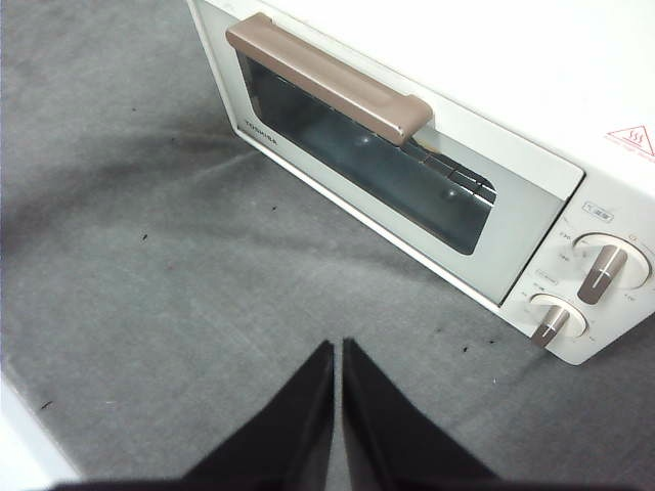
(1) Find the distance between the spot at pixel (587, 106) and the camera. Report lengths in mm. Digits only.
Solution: 215
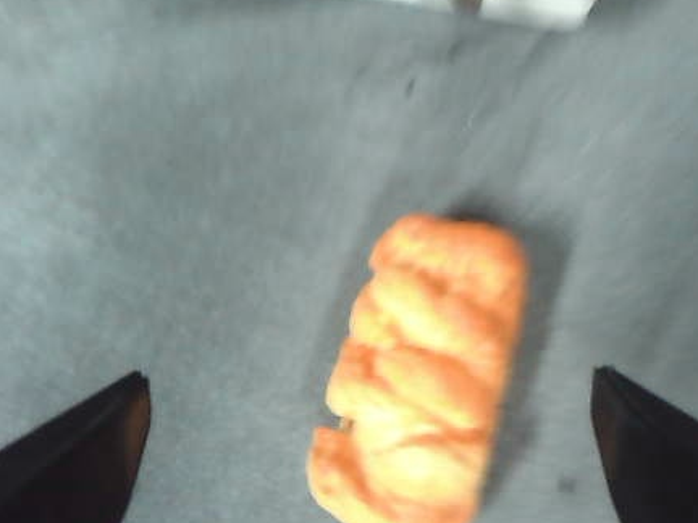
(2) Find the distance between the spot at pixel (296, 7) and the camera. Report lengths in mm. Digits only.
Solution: 332
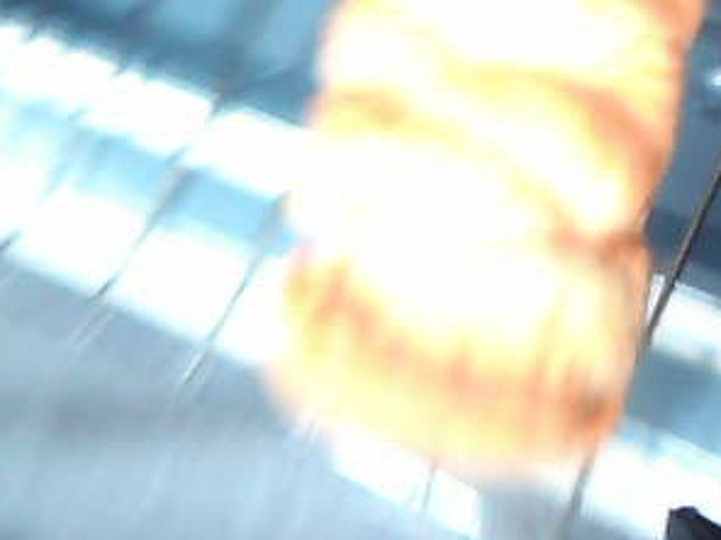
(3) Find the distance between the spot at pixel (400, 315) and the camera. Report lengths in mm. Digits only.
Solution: 202
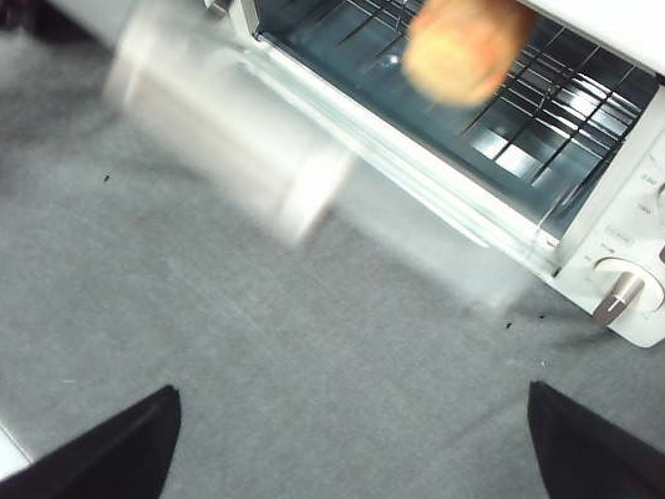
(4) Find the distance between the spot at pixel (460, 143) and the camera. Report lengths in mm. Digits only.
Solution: 408
